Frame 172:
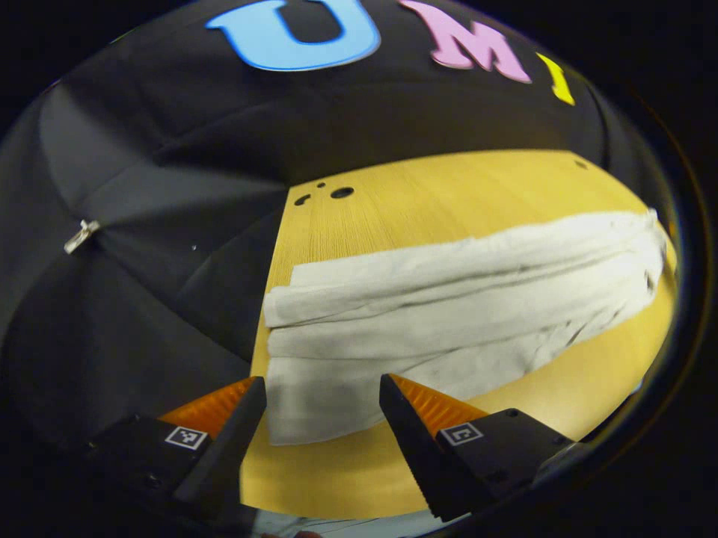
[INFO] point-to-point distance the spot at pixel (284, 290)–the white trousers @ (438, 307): 19 cm
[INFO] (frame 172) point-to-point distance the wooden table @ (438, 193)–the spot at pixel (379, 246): 21 cm
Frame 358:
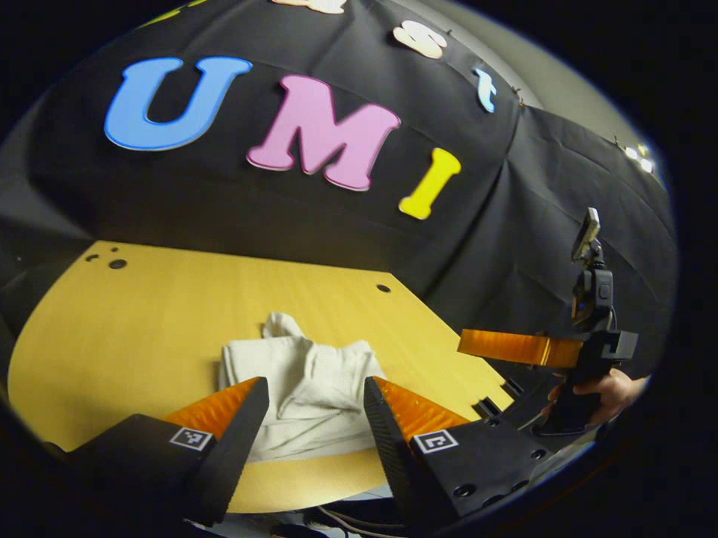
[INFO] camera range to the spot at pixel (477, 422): 7 cm
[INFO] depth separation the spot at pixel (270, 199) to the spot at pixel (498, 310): 42 cm
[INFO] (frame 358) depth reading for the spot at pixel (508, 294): 93 cm
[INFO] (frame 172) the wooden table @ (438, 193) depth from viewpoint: 44 cm
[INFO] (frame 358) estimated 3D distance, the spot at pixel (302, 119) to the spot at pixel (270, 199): 24 cm
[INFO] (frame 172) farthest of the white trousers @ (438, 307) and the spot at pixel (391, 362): the white trousers @ (438, 307)
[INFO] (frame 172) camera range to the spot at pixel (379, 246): 35 cm
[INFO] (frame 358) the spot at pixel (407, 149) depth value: 56 cm
